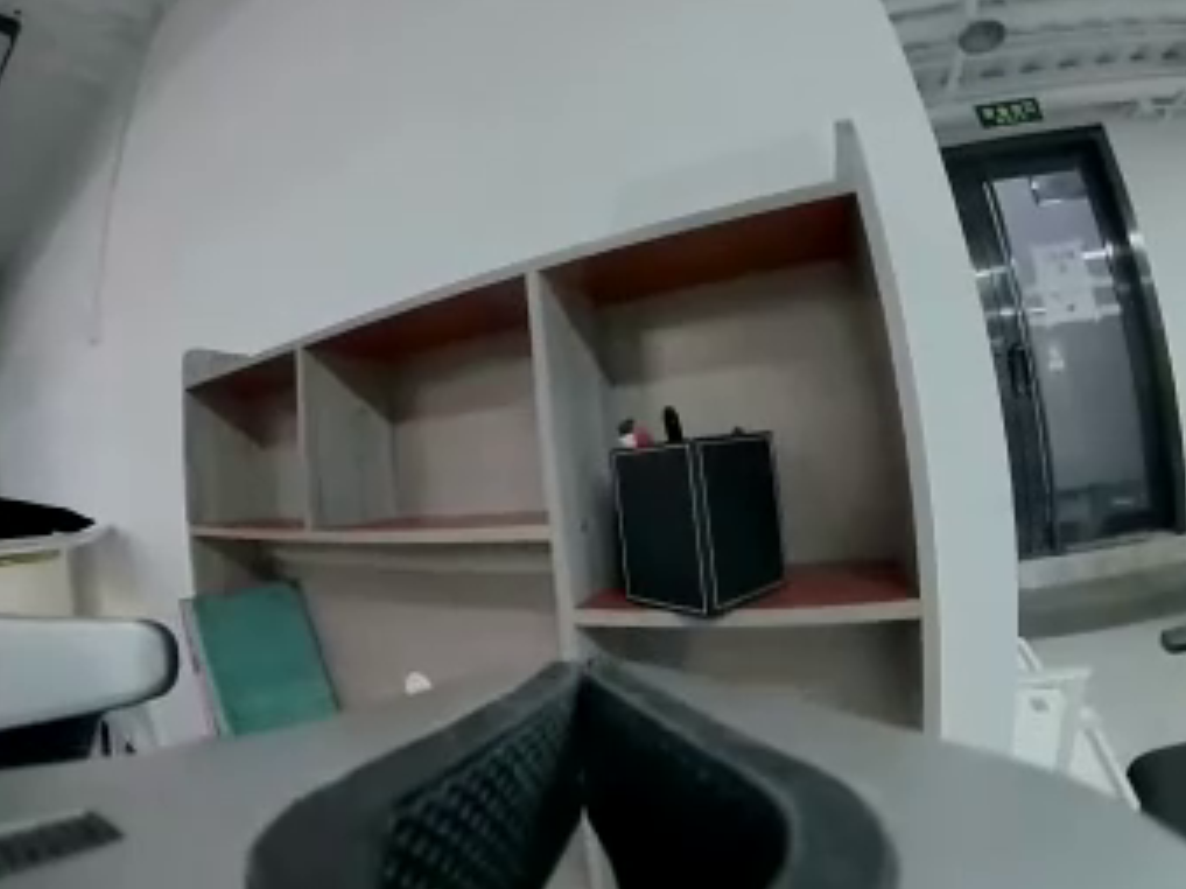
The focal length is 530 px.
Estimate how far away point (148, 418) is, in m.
1.01
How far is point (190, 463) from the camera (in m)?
0.66
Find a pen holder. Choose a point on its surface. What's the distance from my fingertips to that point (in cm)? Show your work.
Where the fingertips would meet: at (551, 653), depth ≈ 10.7 cm
Pen holder: at (701, 523), depth ≈ 32.5 cm
Forward = object depth - fingertip depth = 32.5 - 10.7 = 21.8 cm
Right of the fingertips ≈ 8.1 cm
Down from the fingertips ≈ 2.1 cm
Straight-line distance = √(forward² + right² + down²) = √(21.8² + 8.1² + 2.1²) = 23.4 cm
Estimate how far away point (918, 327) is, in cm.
40.1
